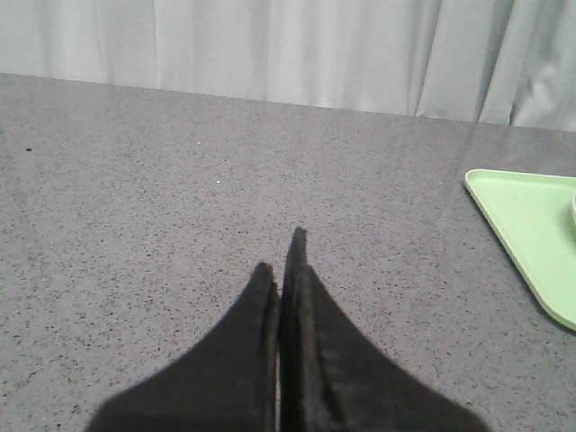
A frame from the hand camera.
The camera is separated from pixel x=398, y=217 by 49.3 cm.
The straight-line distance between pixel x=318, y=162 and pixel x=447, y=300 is 25.9 cm.
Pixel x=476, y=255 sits 44.7 cm from the camera.
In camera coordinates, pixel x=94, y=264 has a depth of 38.5 cm.
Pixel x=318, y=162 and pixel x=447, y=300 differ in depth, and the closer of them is pixel x=447, y=300.
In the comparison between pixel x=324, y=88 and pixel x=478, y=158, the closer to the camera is pixel x=478, y=158.
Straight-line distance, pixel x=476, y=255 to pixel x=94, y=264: 36.3 cm.
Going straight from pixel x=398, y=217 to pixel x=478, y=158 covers 22.9 cm.
